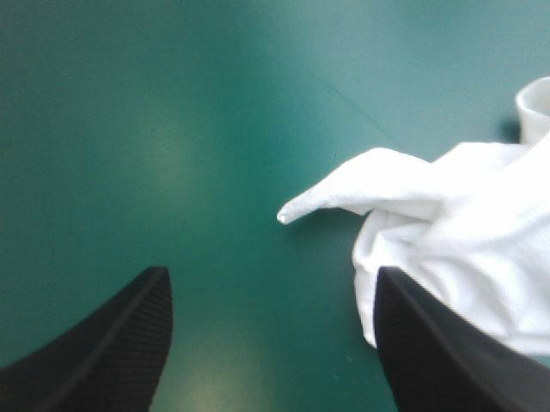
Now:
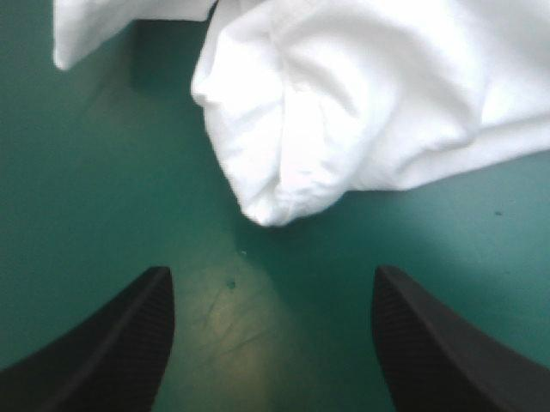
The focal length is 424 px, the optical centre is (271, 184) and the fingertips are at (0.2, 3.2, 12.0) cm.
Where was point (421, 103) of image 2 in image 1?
[486, 309]
